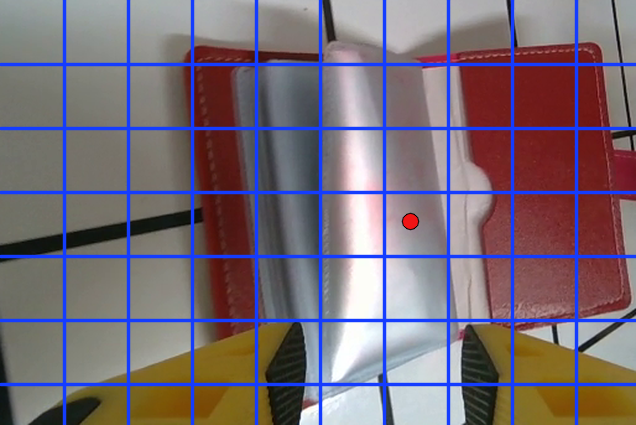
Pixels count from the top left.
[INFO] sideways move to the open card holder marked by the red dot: 0.9 centimetres right
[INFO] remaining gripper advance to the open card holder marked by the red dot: 6.0 centimetres
